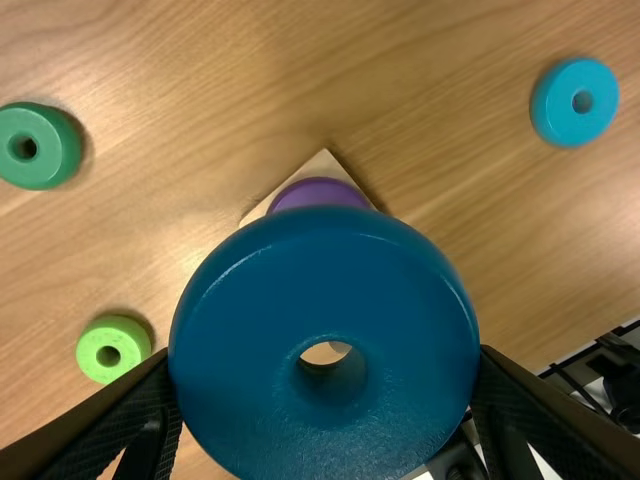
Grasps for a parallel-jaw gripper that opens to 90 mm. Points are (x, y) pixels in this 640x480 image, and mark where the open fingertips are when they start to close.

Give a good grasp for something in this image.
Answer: [[565, 47], [567, 160]]

